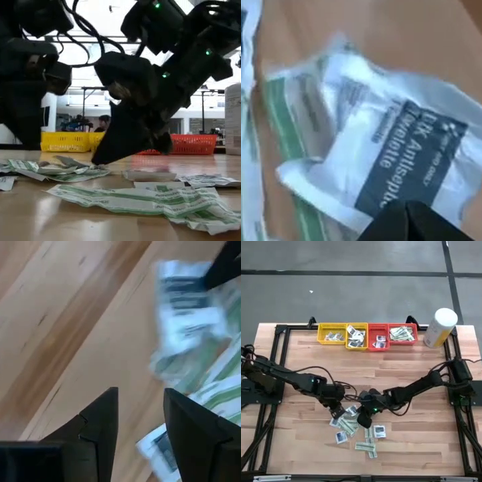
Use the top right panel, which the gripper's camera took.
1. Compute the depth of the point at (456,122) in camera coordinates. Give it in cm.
11.6 cm from the camera.
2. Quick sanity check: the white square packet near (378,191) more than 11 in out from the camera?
no
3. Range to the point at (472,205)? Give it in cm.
Somewhere near 10.6 cm.
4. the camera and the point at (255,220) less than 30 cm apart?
yes
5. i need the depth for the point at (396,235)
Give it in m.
Estimated at 0.081 m.
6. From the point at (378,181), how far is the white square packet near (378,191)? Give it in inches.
They're about 0.1 in apart.
